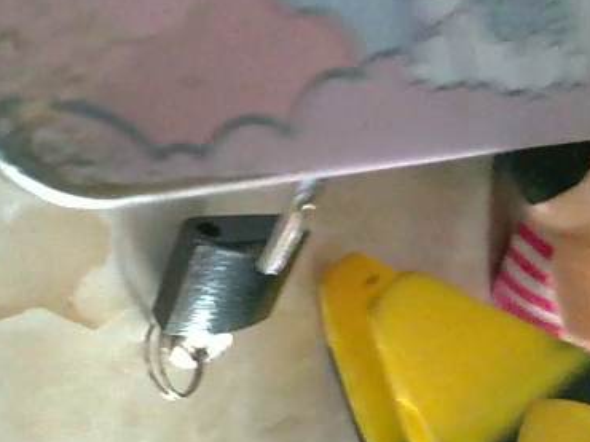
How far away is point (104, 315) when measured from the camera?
14.2 centimetres

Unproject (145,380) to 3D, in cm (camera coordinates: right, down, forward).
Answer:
(-3.8, 4.0, 15.7)

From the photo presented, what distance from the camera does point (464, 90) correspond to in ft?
0.297

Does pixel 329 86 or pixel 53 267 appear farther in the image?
pixel 53 267

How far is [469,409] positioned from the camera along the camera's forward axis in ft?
0.417

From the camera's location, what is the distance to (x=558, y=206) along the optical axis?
259 mm

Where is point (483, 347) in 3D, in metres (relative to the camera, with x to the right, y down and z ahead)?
(0.037, 0.025, 0.132)

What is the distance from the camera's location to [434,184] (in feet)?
0.836

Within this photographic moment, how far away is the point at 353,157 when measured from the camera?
0.073 metres

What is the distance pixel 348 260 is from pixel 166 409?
76mm

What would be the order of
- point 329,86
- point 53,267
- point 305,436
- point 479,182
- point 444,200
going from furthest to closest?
point 479,182
point 444,200
point 305,436
point 53,267
point 329,86

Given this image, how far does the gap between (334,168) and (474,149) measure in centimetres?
3.3

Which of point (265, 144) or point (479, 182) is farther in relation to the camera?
point (479, 182)

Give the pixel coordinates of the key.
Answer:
(209, 347)

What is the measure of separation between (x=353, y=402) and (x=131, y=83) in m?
0.167

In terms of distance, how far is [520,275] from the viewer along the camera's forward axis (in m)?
0.294

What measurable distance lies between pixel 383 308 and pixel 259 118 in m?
0.090

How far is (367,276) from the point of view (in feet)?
0.645
